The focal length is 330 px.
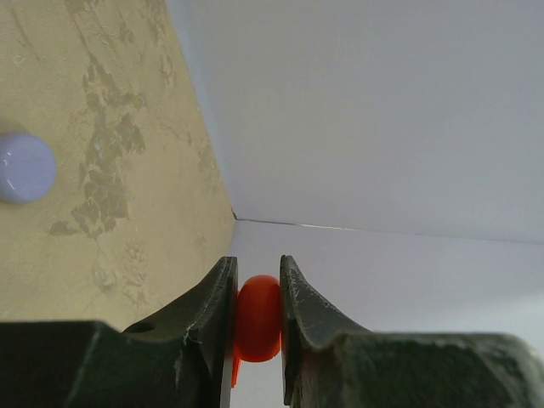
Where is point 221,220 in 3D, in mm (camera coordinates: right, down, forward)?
(-133, 33, 802)

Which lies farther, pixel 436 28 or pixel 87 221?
pixel 436 28

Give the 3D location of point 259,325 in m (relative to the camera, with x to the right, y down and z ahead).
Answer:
(-0.007, 0.047, 0.131)

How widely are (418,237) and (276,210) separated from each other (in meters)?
0.41

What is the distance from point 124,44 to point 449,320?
0.87m

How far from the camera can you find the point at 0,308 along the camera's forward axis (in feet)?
0.78

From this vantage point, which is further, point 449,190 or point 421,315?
point 421,315

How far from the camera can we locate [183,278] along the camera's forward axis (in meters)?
0.58

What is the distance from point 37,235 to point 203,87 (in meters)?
0.40

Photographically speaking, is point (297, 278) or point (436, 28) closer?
point (297, 278)

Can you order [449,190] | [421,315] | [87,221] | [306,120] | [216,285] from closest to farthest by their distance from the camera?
[216,285], [87,221], [306,120], [449,190], [421,315]

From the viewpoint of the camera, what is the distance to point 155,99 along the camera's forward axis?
0.43 m

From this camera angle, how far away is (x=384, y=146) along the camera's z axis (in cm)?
66.1

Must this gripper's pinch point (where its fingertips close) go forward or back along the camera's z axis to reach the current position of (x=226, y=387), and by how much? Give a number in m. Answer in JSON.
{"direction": "back", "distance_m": 0.051}

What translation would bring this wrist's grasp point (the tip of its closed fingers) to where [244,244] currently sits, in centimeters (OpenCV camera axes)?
(-8.2, 8.1, 79.2)

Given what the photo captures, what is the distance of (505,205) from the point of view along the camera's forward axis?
2.534 feet

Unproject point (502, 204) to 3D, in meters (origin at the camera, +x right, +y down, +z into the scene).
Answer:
(0.534, -0.006, 0.771)

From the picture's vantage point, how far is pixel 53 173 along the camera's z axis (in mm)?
248

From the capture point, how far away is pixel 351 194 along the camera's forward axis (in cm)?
81.0

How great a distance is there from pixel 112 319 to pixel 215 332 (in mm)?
355

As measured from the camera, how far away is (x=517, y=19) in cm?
43.6

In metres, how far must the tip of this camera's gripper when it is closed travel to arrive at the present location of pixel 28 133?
0.22

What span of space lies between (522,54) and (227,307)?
584 millimetres

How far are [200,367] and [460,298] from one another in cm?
92.4

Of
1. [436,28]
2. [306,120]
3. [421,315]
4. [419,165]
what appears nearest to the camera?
[436,28]

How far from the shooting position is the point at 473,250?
894 mm

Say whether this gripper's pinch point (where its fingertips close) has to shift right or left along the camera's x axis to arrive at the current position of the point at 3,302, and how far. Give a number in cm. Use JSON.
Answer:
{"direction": "left", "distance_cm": 19.1}
